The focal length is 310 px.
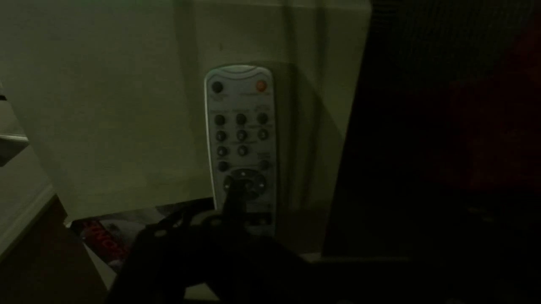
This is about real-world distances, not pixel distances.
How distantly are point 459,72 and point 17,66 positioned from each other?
34.9cm

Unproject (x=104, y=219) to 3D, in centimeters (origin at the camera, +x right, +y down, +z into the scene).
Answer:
(-14.4, 5.6, 26.4)

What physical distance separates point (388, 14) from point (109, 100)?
24.3cm

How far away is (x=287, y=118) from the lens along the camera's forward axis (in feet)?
0.751

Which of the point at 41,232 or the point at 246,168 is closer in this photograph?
the point at 246,168

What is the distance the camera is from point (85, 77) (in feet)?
0.721

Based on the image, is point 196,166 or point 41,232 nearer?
point 196,166

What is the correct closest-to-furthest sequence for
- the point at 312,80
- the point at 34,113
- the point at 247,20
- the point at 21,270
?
the point at 247,20 → the point at 312,80 → the point at 34,113 → the point at 21,270

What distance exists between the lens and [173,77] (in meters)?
0.215

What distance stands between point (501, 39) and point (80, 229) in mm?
388

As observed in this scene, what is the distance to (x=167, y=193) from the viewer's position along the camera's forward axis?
260 millimetres

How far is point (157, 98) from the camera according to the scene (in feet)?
0.741

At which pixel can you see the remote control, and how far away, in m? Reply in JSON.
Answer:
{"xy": [243, 141], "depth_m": 0.215}

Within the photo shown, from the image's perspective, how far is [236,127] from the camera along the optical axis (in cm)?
21.1

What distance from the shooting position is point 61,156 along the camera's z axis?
26.8 centimetres

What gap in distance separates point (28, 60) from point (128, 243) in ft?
0.543

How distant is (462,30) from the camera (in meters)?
0.254

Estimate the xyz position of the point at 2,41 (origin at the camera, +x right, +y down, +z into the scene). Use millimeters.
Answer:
(-180, -75, 207)
